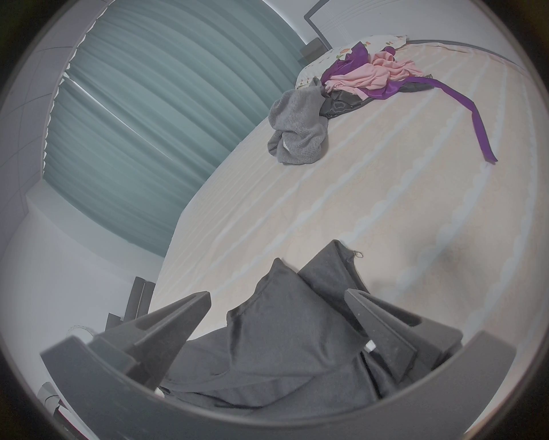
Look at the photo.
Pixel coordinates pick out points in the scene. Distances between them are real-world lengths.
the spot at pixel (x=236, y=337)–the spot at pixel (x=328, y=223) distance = 0.221 m
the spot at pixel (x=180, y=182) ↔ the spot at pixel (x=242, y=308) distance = 1.681 m
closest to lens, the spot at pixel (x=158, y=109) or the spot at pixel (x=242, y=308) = the spot at pixel (x=242, y=308)
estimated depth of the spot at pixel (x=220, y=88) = 0.992 m
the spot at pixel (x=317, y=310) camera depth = 0.139 m
